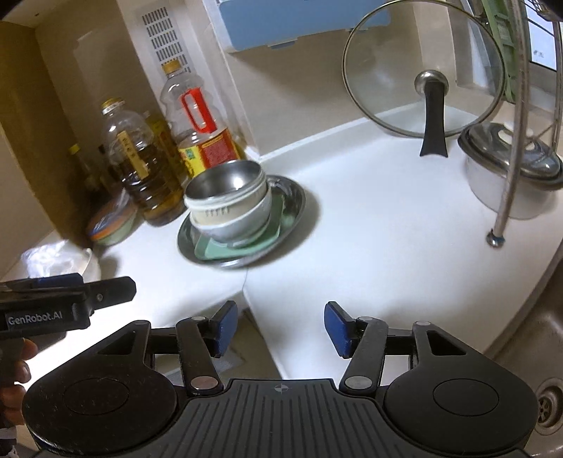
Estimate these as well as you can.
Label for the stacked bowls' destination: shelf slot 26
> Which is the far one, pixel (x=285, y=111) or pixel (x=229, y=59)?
pixel (x=285, y=111)
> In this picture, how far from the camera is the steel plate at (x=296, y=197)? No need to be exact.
about 39cm
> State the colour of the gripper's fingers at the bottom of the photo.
Black
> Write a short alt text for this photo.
A black gripper reaches over a counter with stacked bowls, bottles and a lidded pot.
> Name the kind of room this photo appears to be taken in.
A kitchen
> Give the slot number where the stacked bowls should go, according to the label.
The stacked bowls should go in shelf slot 26.
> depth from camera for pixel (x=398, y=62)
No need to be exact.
about 45cm
